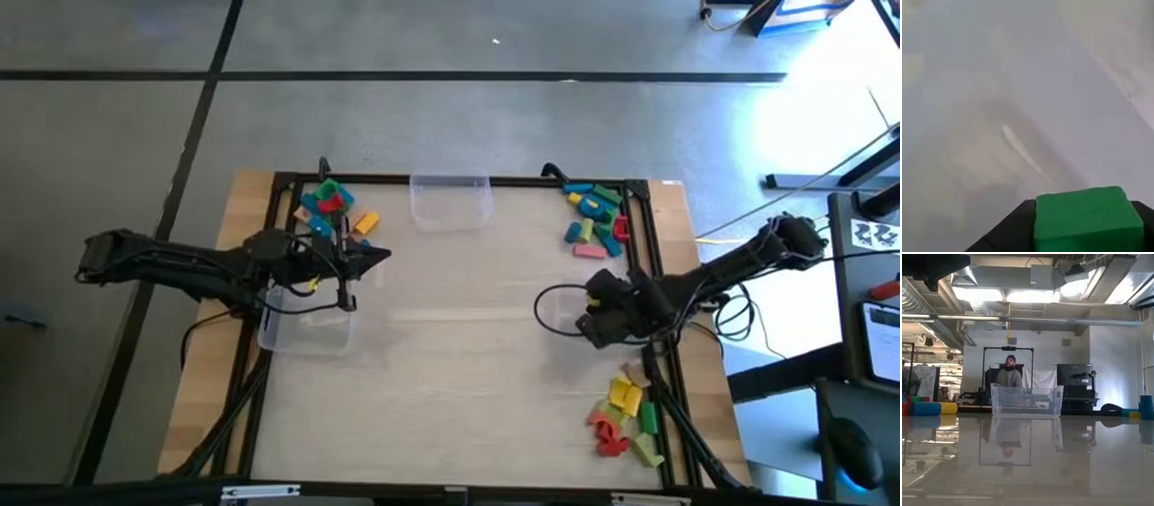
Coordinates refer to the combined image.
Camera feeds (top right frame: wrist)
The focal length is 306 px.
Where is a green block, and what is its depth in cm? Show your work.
Location: (1087, 229)
Endpoints: (1034, 228), (1142, 222)
Size in pixels = sqrt((1142 - 1034)**2 + (228 - 222)**2) = 108 px
True size ~ 2.9 cm
Distance = focal length * true size / size in pixels = 306 * 2.9 / 108 = 8.2 cm
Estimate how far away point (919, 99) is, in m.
0.169
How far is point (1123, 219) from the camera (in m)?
0.083
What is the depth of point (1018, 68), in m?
0.182
